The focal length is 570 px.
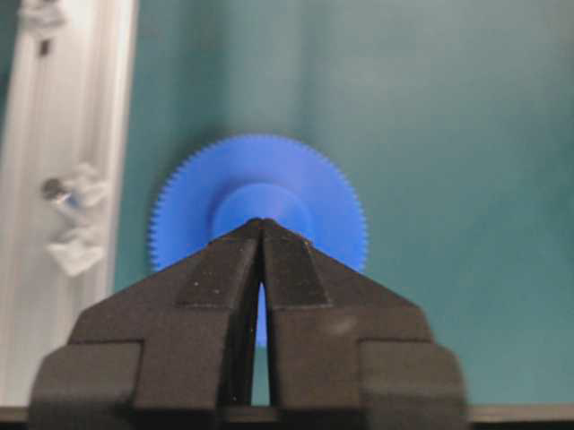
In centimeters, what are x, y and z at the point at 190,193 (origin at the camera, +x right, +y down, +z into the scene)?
(-4.9, -1.0, 32.2)

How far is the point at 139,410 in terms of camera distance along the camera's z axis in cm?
8.6

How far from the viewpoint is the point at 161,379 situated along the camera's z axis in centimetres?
8.8

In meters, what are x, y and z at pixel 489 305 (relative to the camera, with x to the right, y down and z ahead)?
(0.125, 0.056, 0.336)

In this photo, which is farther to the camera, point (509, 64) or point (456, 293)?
point (509, 64)

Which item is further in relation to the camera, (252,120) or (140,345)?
(252,120)

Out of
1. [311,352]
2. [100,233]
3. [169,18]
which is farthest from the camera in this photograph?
[169,18]

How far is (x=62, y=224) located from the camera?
0.31 m

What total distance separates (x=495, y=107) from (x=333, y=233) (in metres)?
0.16

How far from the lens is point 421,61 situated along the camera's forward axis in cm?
39.4

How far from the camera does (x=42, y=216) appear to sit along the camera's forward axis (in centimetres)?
30.7

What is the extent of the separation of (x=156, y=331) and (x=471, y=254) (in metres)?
0.29

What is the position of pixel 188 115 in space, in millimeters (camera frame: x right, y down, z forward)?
(-55, -60, 356)

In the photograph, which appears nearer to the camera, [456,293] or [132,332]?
[132,332]

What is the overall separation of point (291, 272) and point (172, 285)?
24 mm

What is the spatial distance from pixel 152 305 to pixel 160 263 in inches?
8.61

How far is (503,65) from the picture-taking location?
1.323 ft

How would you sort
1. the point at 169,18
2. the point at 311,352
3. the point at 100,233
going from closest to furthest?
the point at 311,352
the point at 100,233
the point at 169,18

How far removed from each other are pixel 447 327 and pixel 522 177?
0.12 metres

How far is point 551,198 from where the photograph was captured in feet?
1.21

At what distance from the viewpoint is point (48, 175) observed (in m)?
0.31

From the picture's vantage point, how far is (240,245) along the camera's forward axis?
5.40 inches

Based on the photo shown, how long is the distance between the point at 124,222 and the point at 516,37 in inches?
12.07
